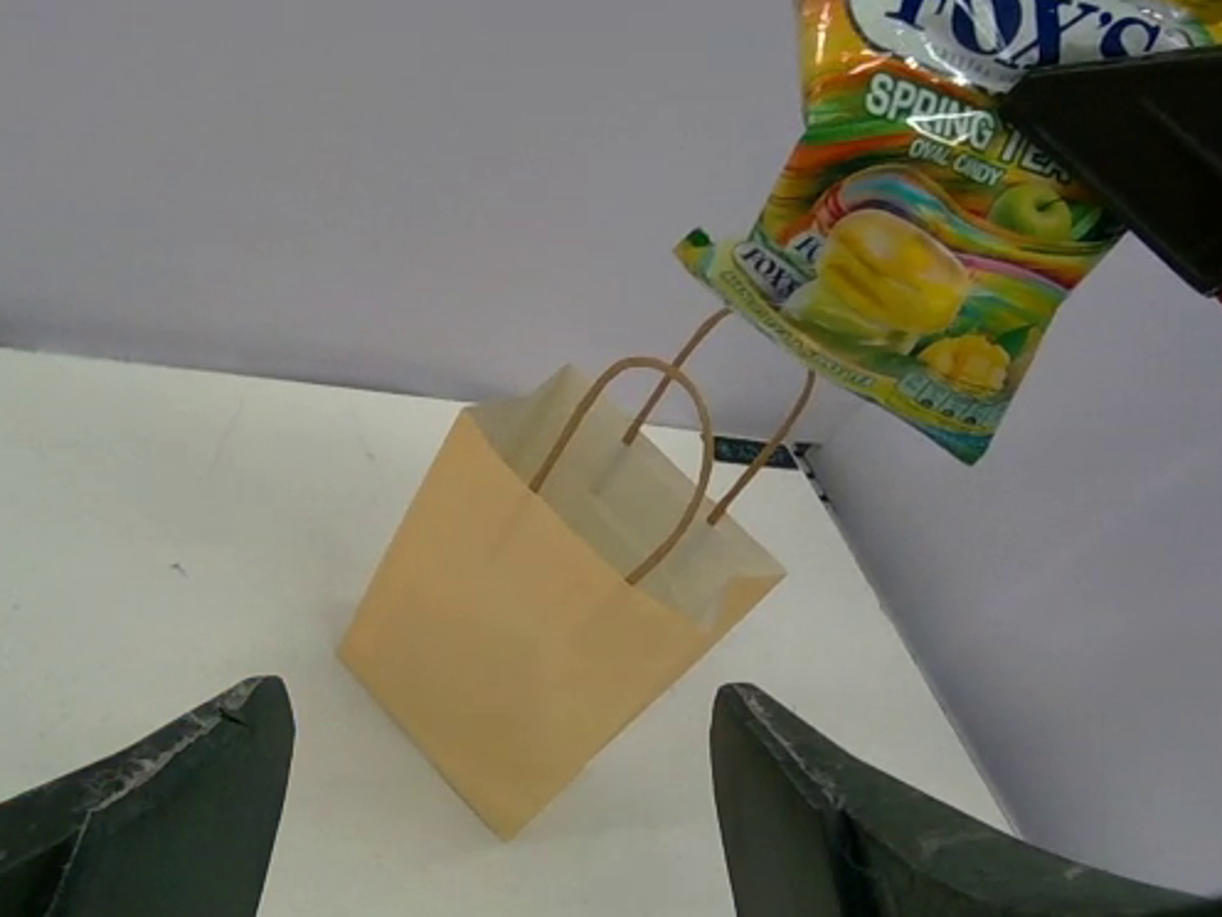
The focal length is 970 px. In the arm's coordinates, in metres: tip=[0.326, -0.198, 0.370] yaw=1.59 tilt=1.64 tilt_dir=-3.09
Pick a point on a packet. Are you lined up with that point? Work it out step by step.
Packet: at (912, 252)
Where the gripper would land if lowered vertically: below the image
Offset right in the image ≈ 0.122 m
Offset up in the image ≈ 0.195 m
Image right, in the arm's axes = (cos(yaw), sin(yaw)) = (cos(1.59), sin(1.59)) = (-0.019, 1.000)
Image up, in the arm's axes = (-sin(yaw), cos(yaw)) = (-1.000, -0.019)
Move = offset right * image right + offset up * image up = 0.122 * (-0.019, 1.000) + 0.195 * (-1.000, -0.019) = (-0.197, 0.118) m
New position = tip + move = (0.326, -0.198) + (-0.197, 0.118) = (0.129, -0.080) m
Length of the move = sqrt((-0.197)^2 + 0.118^2) = 0.230 m
Lined up (within 0.02 m)? 0.230 >= 0.02, so no
